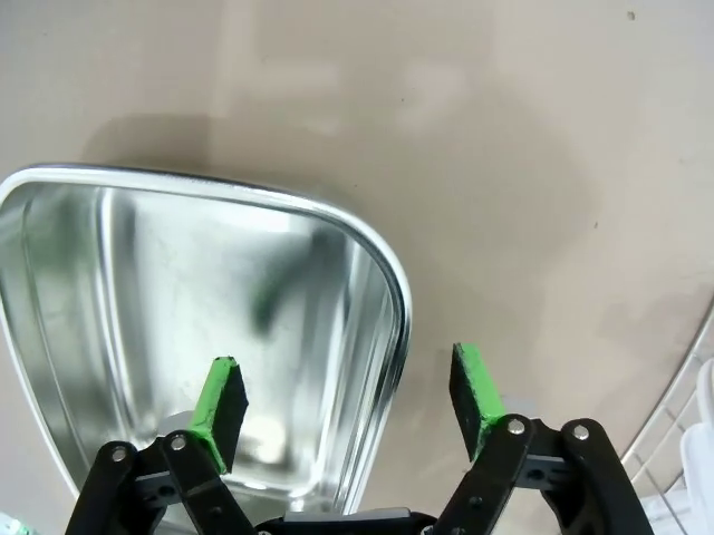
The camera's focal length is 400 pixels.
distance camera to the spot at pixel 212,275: 15.2 centimeters.
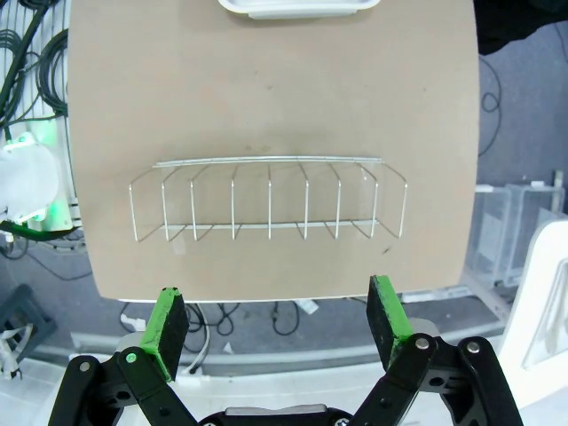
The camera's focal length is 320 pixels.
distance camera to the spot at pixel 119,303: 144.9 centimeters.
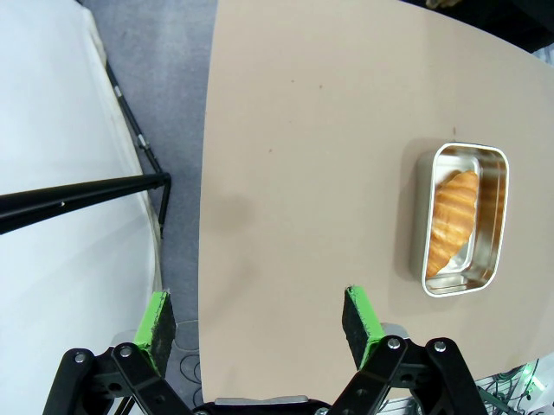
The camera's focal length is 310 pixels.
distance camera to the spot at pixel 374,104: 35.1 centimeters.
